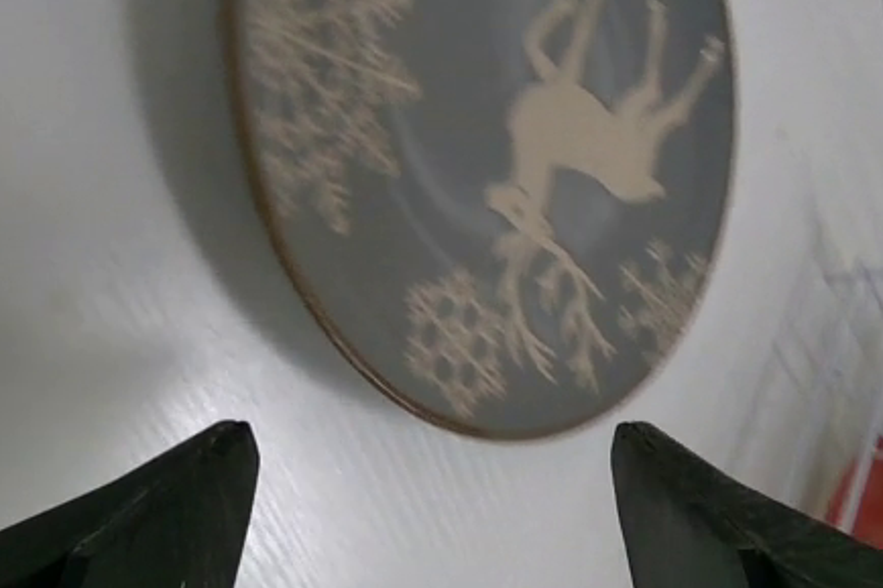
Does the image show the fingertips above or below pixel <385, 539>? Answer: Above.
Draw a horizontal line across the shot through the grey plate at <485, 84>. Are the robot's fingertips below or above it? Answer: Below.
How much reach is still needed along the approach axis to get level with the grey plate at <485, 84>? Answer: 5.0 inches.
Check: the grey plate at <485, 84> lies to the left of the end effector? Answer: No.
